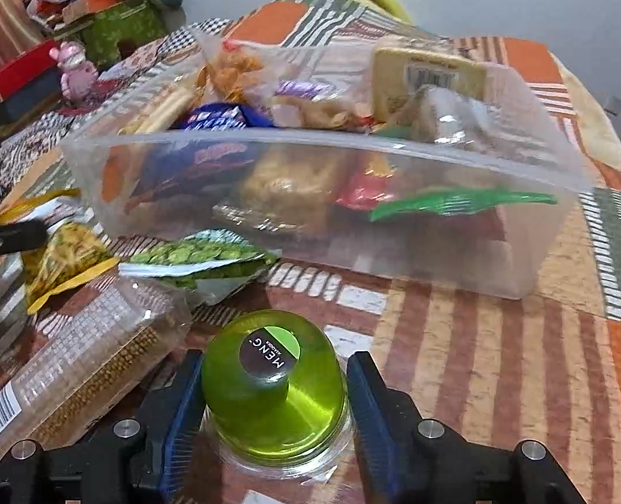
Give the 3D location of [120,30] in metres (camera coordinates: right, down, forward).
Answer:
(-0.804, -1.004, 1.199)

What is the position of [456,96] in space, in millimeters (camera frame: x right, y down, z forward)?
(77, -81, 163)

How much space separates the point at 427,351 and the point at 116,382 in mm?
119

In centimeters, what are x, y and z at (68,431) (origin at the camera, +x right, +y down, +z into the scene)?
(-8.5, 6.4, 9.4)

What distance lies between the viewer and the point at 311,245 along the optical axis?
0.548 ft

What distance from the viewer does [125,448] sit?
0.061 metres

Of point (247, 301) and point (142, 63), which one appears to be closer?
point (247, 301)

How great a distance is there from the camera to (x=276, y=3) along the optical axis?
66.3cm

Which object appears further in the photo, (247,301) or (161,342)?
(247,301)

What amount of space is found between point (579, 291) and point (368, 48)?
0.207 meters

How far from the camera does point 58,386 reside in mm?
90

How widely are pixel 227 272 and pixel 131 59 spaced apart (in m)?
1.234

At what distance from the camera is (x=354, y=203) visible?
14.2cm

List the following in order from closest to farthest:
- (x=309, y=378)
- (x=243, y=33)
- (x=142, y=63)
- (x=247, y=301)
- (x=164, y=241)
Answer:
(x=309, y=378) < (x=247, y=301) < (x=164, y=241) < (x=243, y=33) < (x=142, y=63)

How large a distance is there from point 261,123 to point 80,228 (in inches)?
5.12

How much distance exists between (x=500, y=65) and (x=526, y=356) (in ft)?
0.635

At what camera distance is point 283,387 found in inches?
3.50

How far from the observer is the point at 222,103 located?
0.695ft

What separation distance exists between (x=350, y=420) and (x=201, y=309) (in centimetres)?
8.4

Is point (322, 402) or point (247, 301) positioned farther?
point (247, 301)

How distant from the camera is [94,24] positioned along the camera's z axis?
3.585 ft

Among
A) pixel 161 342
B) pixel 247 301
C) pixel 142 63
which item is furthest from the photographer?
pixel 142 63

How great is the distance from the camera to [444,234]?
139 millimetres
